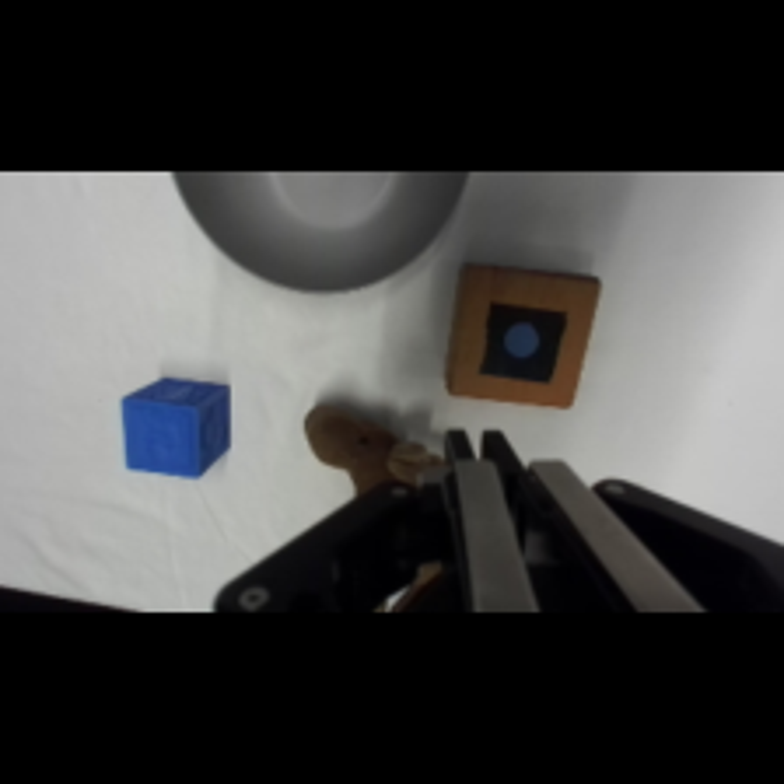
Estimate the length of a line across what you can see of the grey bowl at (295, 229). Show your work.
Actual size: about 14.1 cm
Edge pixels: (208, 231), (439, 231)
Size in pixels = 439 - 208 = 231 px
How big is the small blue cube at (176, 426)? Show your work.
Actual size: about 7.0 cm
Edge pixels: (176, 383), (176, 474)
Size in pixels = 474 - 383 = 91 px
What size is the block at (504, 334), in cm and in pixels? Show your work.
Actual size: about 8.9 cm
Edge pixels: (453, 328), (585, 344)
Size in pixels = sqrt((585 - 453)^2 + (344 - 328)^2) = 133 px
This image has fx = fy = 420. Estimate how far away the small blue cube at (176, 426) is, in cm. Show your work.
Depth = focal length * actual size / size in pixels = 420 * 7.0 / 91 = 32.3 cm
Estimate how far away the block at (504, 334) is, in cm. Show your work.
Depth = focal length * actual size / size in pixels = 420 * 8.9 / 133 = 28.1 cm
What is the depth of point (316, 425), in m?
0.299
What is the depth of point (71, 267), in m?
0.325
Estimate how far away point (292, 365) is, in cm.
33.7
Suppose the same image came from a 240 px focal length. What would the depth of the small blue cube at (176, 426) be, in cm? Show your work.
Depth = focal length * actual size / size in pixels = 240 * 7.0 / 91 = 18.5 cm
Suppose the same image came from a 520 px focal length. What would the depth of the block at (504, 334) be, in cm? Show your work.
Depth = focal length * actual size / size in pixels = 520 * 8.9 / 133 = 34.8 cm
